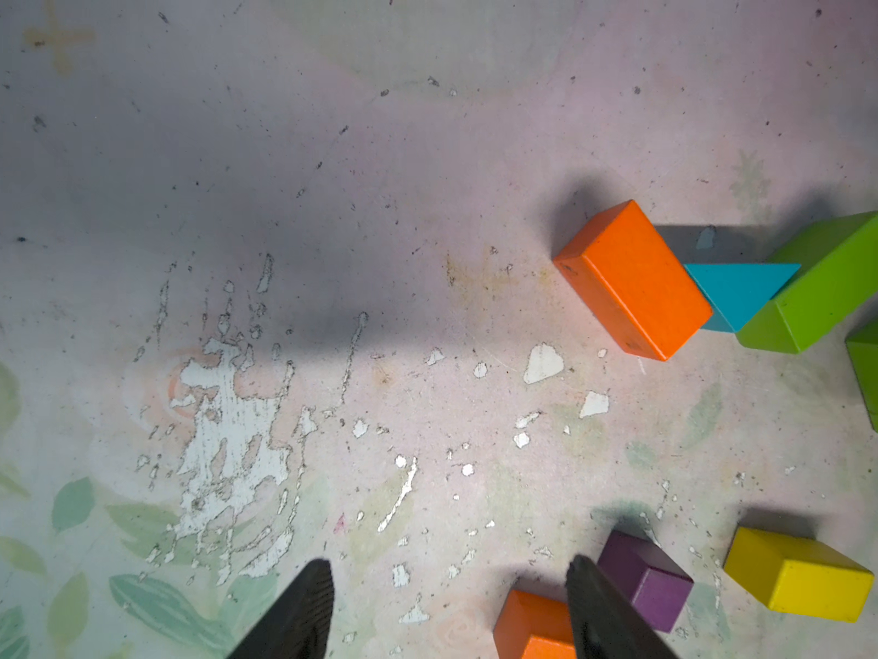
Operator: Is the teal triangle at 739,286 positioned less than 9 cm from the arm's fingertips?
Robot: No
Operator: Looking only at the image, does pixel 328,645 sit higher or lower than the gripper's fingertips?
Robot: Lower
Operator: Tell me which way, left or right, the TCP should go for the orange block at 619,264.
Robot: Right
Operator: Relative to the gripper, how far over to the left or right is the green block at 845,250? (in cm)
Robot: 17.0 cm right
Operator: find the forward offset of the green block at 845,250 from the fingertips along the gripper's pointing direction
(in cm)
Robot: Around 9.6 cm
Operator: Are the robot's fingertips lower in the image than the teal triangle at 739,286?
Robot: Yes
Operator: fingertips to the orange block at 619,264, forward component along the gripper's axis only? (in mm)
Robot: Around 82 mm
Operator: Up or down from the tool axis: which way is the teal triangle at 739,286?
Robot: Up
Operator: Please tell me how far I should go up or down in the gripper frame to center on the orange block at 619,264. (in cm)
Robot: 4.8 cm up
